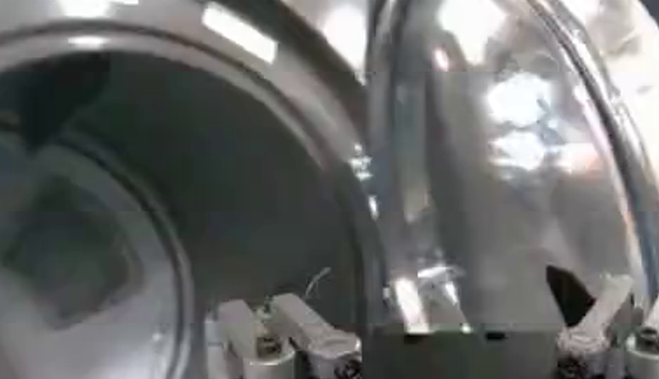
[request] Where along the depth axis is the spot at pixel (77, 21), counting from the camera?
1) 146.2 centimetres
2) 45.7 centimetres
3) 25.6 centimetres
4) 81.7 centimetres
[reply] 2
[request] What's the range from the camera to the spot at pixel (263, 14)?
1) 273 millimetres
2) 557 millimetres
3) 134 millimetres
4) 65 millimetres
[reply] 2
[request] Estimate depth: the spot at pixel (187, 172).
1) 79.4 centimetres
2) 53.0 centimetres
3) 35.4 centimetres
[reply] 2
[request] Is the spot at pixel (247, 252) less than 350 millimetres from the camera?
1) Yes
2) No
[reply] 2
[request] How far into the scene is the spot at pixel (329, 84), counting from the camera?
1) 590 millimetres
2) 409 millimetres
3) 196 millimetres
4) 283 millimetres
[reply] 1
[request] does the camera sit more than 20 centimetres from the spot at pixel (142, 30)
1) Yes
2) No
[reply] 1
